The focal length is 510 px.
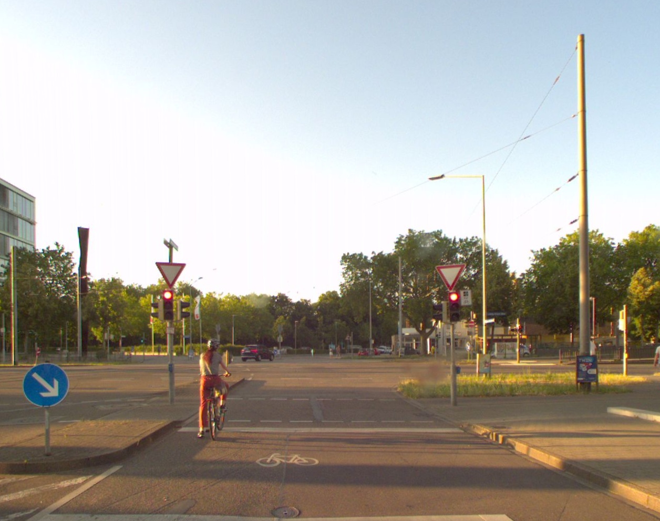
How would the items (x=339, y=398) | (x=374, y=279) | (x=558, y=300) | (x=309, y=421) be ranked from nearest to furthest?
(x=309, y=421) < (x=339, y=398) < (x=558, y=300) < (x=374, y=279)

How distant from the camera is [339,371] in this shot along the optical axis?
96.3 feet

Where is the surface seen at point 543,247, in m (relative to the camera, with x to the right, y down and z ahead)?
(30.36, -1.38, 76.16)

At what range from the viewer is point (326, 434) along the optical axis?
9.07 metres

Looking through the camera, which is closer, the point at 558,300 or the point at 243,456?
the point at 243,456

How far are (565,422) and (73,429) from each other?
925 cm

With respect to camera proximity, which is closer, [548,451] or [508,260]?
[548,451]

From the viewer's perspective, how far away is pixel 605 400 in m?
13.9

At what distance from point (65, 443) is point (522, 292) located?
238 ft

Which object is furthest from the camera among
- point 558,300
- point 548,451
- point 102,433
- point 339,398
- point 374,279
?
point 374,279

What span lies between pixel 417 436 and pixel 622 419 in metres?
4.39

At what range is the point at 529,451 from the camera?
7.39 metres

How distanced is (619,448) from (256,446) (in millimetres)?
5355

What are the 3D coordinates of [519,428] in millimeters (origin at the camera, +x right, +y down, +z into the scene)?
(3457, 3044, 9158)

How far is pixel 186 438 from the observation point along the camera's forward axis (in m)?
8.51

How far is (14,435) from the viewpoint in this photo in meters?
9.04

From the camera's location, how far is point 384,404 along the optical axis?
14.4 m

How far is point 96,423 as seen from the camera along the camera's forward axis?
942 centimetres

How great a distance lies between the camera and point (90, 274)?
74356 mm

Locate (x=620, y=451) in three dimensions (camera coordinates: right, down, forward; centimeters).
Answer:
(398, 261, 689)

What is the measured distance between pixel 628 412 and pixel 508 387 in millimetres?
6137

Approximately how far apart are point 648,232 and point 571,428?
241ft

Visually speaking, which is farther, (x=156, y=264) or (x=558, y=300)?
(x=558, y=300)
